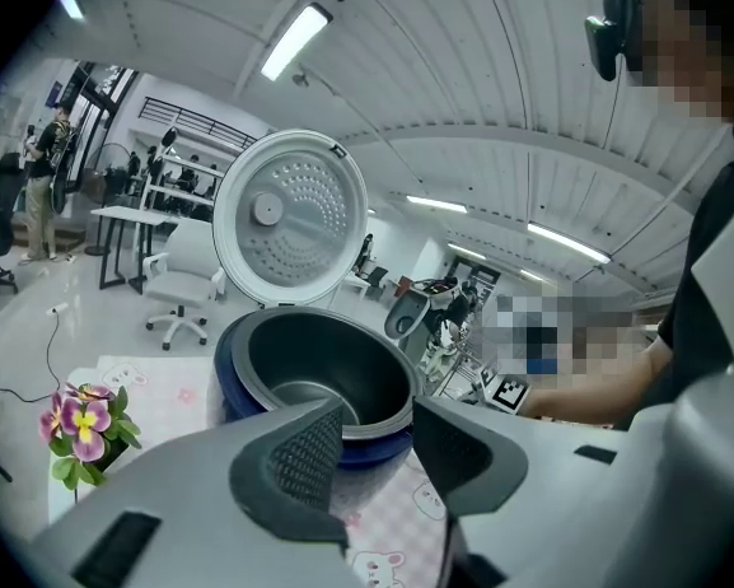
the point at column 283, row 392 range from camera = 11.7 inches
viewer distance to the dark inner pot @ column 325, row 369 = 13.3 inches
the point at column 235, row 304 observed depth = 80.8 inches
the point at column 370, row 189 camera distance = 184.6 inches
the dark inner pot @ column 325, row 369 → the point at column 372, row 158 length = 154.0 inches
the point at column 504, row 374 distance from viewpoint = 9.9 inches
the point at column 274, row 401 camera distance = 5.3 inches
the point at column 299, row 247 z distance from camera = 11.9 inches
